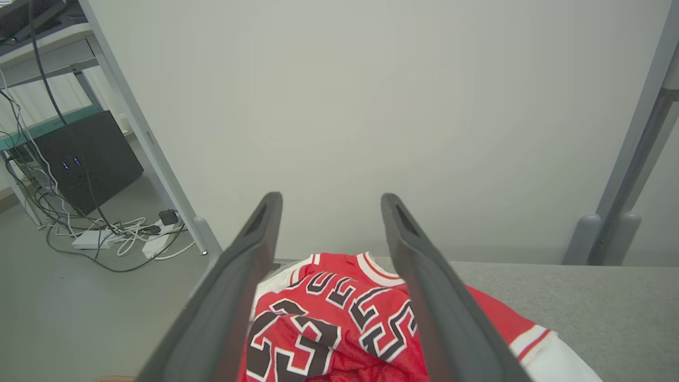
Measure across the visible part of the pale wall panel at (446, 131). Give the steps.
Physical size ≈ 103.0 cm
Endpoints: (153, 131), (625, 131)
Size in the image = 625 − 153 = 472 px
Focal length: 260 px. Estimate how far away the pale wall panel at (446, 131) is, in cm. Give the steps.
Distance = focal length × physical size ÷ size in the image = 260 × 103.0 ÷ 472 = 56.7 cm
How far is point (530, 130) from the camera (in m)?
0.47
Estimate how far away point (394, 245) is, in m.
0.08
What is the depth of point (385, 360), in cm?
19.2
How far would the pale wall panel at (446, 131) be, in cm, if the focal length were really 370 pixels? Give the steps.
Distance = focal length × physical size ÷ size in the image = 370 × 103.0 ÷ 472 = 80.7 cm
